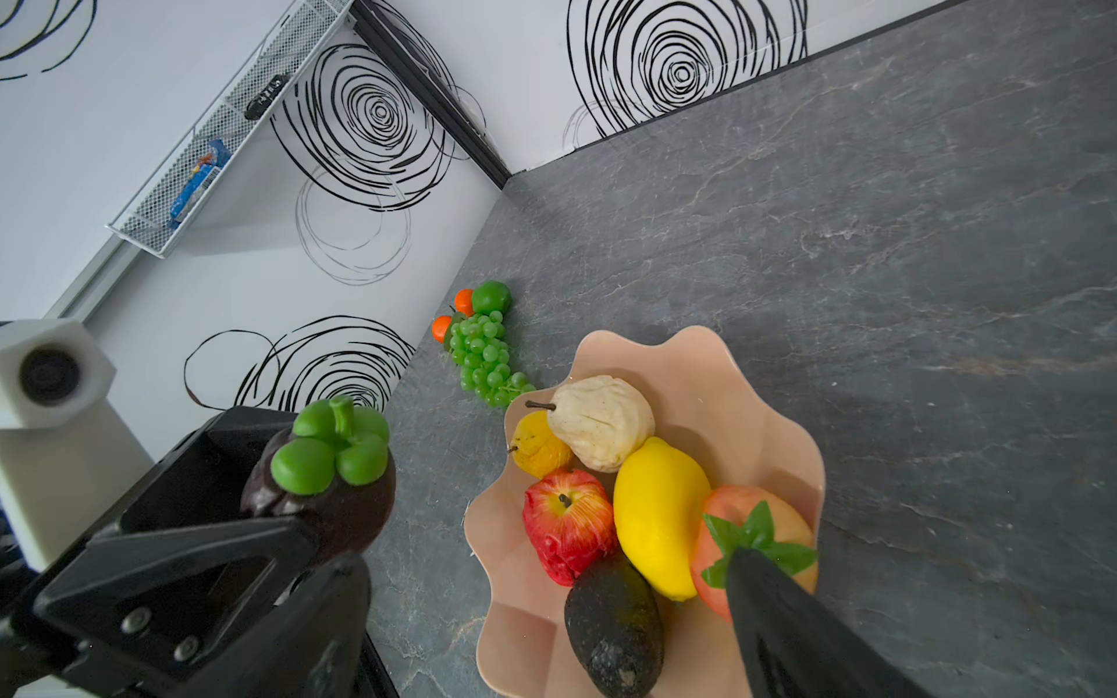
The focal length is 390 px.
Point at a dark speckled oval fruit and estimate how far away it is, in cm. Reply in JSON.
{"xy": [614, 626], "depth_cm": 19.9}
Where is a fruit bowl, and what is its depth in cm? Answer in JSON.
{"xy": [715, 420], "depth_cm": 27.0}
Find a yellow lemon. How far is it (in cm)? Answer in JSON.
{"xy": [661, 490], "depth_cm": 23.1}
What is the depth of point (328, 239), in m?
0.67
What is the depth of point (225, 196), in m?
0.58
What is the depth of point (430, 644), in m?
0.38
